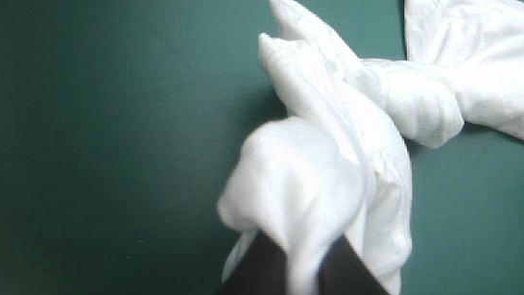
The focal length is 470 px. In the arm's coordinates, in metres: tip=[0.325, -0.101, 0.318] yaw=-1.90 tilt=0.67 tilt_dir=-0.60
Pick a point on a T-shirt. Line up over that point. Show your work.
T-shirt: pixel (494, 70)
Where the gripper would land: (236, 255)
Gap right in the picture: about 0.222 m
Gap up in the picture: about 0.150 m
Picture right, in the arm's axes = (cos(yaw), sin(yaw)) = (cos(-1.90), sin(-1.90)) = (-0.323, -0.946)
Picture up, in the arm's axes = (-sin(yaw), cos(yaw)) = (0.946, -0.323)
Move = gap right * picture right + gap up * picture up = 0.222 * (-0.323, -0.946) + 0.150 * (0.946, -0.323) = (0.070, -0.258) m
New position = tip + move = (0.325, -0.101) + (0.070, -0.258) = (0.395, -0.359) m
Length of the move = sqrt(0.070^2 + (-0.258)^2) = 0.267 m
Lined up to begin with (within 0.02 m)? 0.267 >= 0.02, so no
